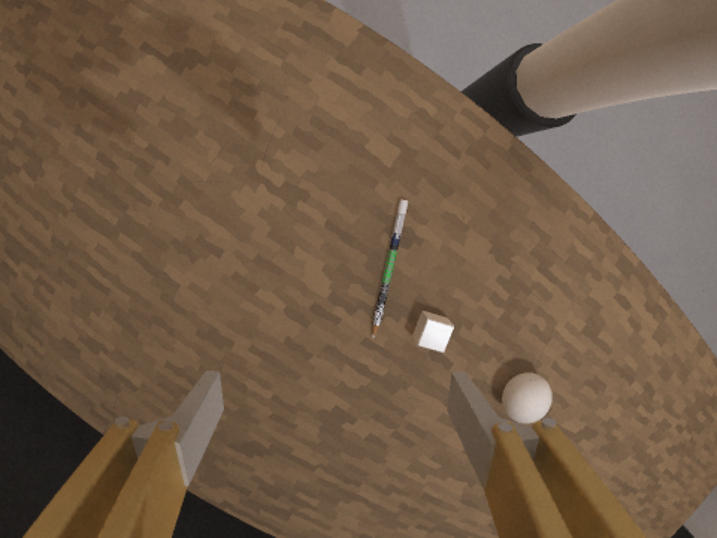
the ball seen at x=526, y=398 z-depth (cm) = 39.6
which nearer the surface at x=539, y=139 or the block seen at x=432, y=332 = block seen at x=432, y=332
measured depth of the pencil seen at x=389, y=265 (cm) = 40.4
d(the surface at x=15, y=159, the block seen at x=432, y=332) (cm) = 51.6
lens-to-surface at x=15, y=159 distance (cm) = 36.5
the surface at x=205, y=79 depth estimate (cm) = 36.6
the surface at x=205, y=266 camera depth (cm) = 40.3
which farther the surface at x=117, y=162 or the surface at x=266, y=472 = surface at x=266, y=472
